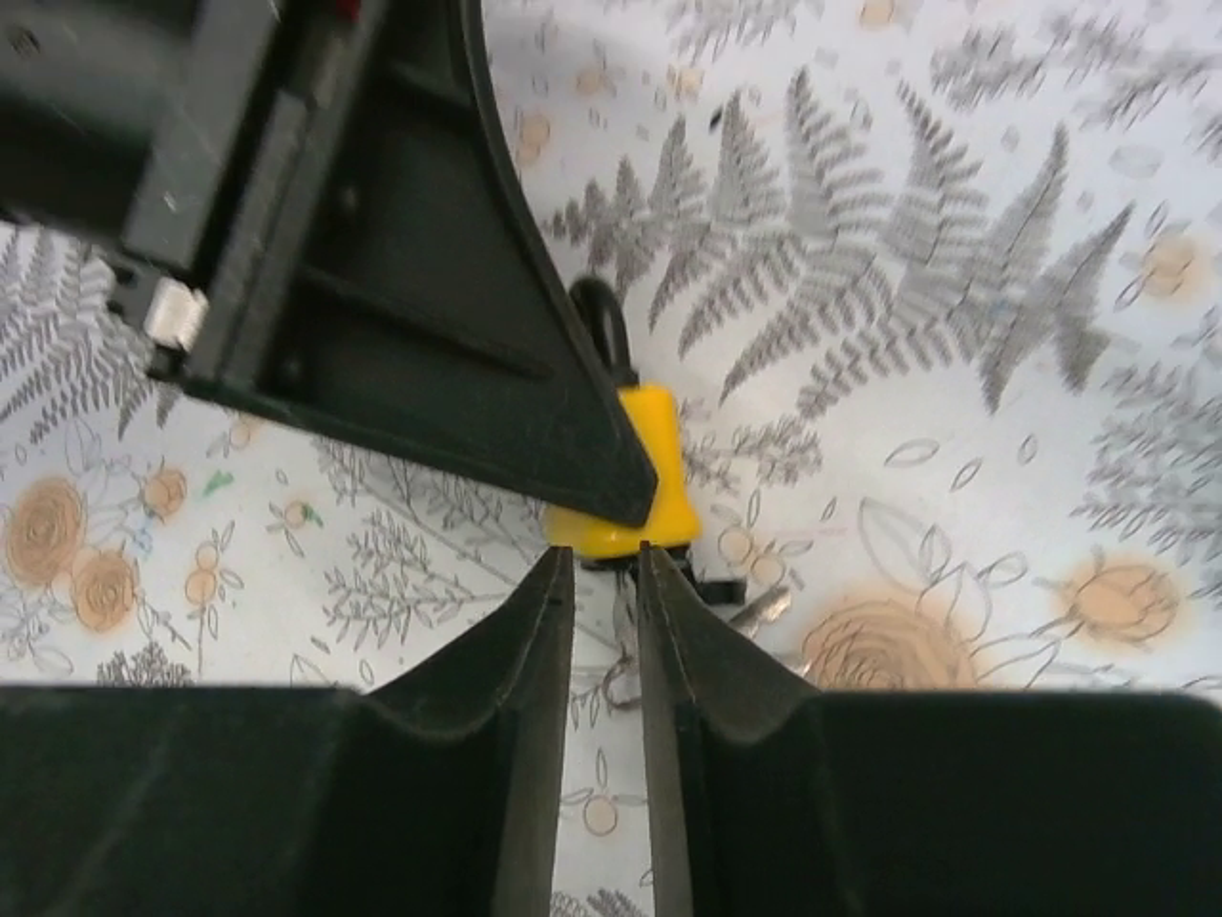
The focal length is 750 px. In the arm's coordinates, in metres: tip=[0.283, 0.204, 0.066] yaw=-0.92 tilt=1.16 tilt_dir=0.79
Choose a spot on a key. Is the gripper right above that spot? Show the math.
Key: pixel (766, 612)
Going straight down, the gripper lands at: (612, 566)
Gap right in the image ~ 0.025 m
Gap up in the image ~ -0.007 m
Image right, in the arm's axes = (cos(yaw), sin(yaw)) = (cos(-0.92), sin(-0.92)) = (0.606, -0.796)
Image up, in the arm's axes = (-sin(yaw), cos(yaw)) = (0.796, 0.606)
Move = gap right * image right + gap up * image up = 0.025 * (0.606, -0.796) + (-0.007) * (0.796, 0.606) = (0.010, -0.024) m
New position = tip + move = (0.283, 0.204) + (0.010, -0.024) = (0.293, 0.180) m
Distance to move = sqrt(0.010**2 + (-0.024)**2) = 0.026 m
Lined up (within 0.02 m)? 0.026 >= 0.02, so no
